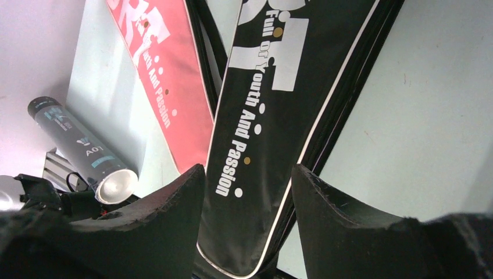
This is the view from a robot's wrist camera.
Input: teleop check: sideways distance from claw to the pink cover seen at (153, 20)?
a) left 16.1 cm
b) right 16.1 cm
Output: a)
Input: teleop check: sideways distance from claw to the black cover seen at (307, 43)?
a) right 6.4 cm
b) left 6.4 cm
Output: a)
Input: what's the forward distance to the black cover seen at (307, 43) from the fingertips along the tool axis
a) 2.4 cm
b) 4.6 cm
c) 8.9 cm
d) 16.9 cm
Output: d)
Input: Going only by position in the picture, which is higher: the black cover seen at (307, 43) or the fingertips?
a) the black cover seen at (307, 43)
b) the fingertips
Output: a)
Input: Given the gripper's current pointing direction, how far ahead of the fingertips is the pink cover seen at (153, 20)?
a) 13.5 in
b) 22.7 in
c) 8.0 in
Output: a)
